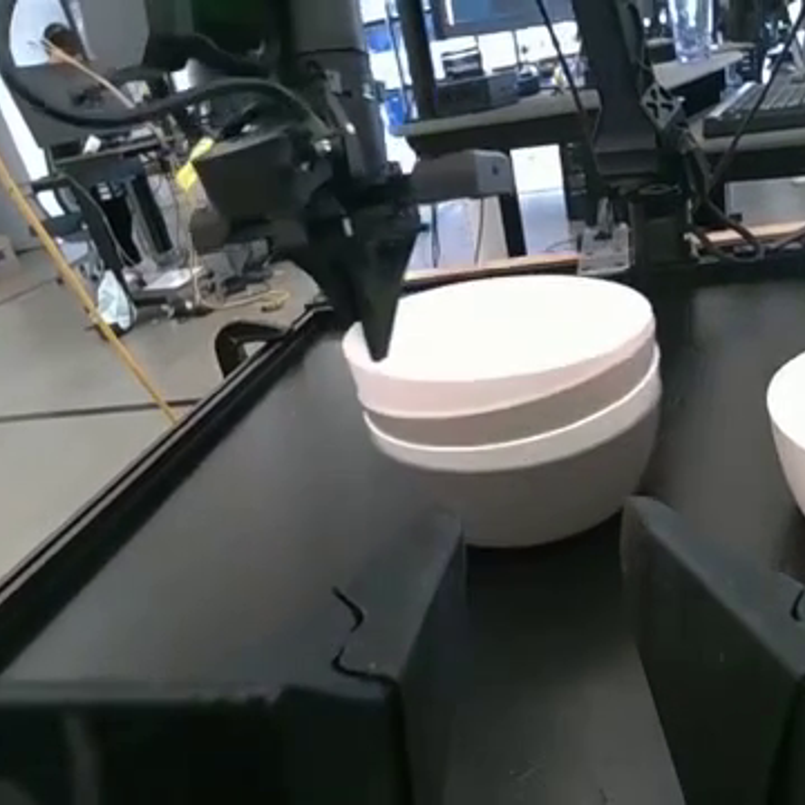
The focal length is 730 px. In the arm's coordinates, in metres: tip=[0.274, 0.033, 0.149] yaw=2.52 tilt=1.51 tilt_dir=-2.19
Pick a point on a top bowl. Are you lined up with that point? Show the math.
Top bowl: pixel (508, 336)
Where the gripper would land, going straight down: below the picture
Gap right in the picture ≈ -0.005 m
Gap up in the picture ≈ 0.301 m
Picture right, in the arm's axes = (cos(yaw), sin(yaw)) = (cos(2.52), sin(2.52)) = (-0.813, 0.582)
Picture up, in the arm's axes = (-sin(yaw), cos(yaw)) = (-0.582, -0.813)
Move = gap right · picture right + gap up · picture up = -0.005 · (-0.813, 0.582) + 0.301 · (-0.582, -0.813) = (-0.171, -0.248) m
Target = tip + move = (0.274, 0.033) + (-0.171, -0.248) = (0.103, -0.215) m
Length of the move = √((-0.171)² + (-0.248)²) = 0.301 m
Lined up (within 0.02 m)? 0.301 ≥ 0.02, so no
